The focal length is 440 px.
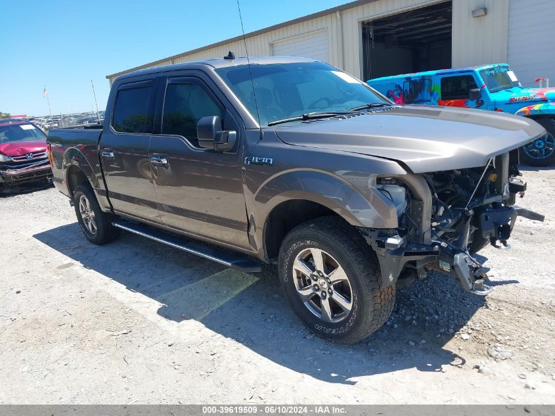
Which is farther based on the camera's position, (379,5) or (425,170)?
(379,5)

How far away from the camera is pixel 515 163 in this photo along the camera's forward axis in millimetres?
3537

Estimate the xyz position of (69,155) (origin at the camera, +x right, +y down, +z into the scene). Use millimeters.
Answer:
(-2804, -708, 5863)

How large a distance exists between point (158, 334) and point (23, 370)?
100 cm

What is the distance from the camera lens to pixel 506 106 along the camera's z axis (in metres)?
8.86

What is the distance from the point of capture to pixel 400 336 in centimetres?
320

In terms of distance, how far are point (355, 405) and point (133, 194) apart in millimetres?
3306

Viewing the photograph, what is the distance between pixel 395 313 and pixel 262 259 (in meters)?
1.15

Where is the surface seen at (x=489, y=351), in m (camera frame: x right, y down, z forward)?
(1.42, 0.96, 2.91)

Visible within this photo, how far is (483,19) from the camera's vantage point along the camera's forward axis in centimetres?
1235

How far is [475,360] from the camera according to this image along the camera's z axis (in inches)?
112

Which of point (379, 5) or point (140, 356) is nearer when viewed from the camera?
point (140, 356)

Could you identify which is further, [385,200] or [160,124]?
[160,124]

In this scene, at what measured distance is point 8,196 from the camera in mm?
11359

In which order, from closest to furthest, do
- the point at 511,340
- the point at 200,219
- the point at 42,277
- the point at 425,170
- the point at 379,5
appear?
the point at 425,170 < the point at 511,340 < the point at 200,219 < the point at 42,277 < the point at 379,5

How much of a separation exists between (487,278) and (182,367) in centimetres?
216

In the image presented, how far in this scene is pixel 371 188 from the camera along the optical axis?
2629 mm

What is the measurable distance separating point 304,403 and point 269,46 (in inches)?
700

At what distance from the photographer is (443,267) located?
265 cm

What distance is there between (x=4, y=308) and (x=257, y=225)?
113 inches

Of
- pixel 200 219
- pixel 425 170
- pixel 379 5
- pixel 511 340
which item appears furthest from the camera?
pixel 379 5

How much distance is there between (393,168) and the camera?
8.40 feet

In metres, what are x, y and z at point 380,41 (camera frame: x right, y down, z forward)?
(5.16, -8.31, 21.77)
